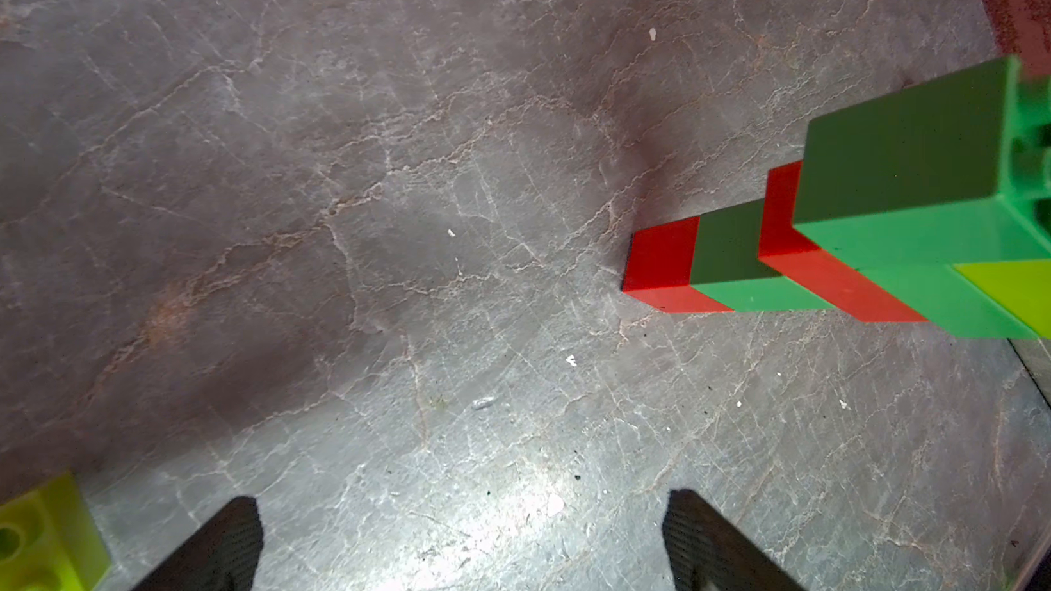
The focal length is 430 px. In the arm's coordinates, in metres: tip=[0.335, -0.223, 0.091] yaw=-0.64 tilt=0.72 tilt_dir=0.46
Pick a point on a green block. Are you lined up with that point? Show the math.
Green block: pixel (931, 168)
Where the gripper would land if it went straight down: (388, 442)
Error right in the picture ≈ 0.091 m
Error up in the picture ≈ 0.070 m
Picture right, in the arm's axes = (cos(yaw), sin(yaw)) = (cos(-0.64), sin(-0.64)) = (0.802, -0.597)
Picture up, in the arm's axes = (-sin(yaw), cos(yaw)) = (0.597, 0.802)
Move = error right × picture right + error up × picture up = 0.091 × (0.802, -0.597) + 0.070 × (0.597, 0.802) = (0.115, 0.002) m
Goal = tip + move = (0.335, -0.223) + (0.115, 0.002) = (0.450, -0.221) m
Distance to move = √(0.115² + 0.002²) = 0.115 m
Lined up (within 0.02 m)? 0.115 ≥ 0.02, so no
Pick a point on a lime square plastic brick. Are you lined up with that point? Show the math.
Lime square plastic brick: pixel (9, 570)
Where the gripper would land if it went straight down: (388, 442)
Error right in the picture ≈ -0.101 m
Error up in the picture ≈ -0.018 m
Picture right, in the arm's axes = (cos(yaw), sin(yaw)) = (cos(-0.64), sin(-0.64)) = (0.802, -0.597)
Picture up, in the arm's axes = (-sin(yaw), cos(yaw)) = (0.597, 0.802)
Move = error right × picture right + error up × picture up = -0.101 × (0.802, -0.597) + (-0.018) × (0.597, 0.802) = (-0.092, 0.046) m
Goal = tip + move = (0.335, -0.223) + (-0.092, 0.046) = (0.243, -0.177) m
Distance to move = √((-0.092)² + 0.046²) = 0.103 m
Lined up (within 0.02 m)? 0.103 ≥ 0.02, so no
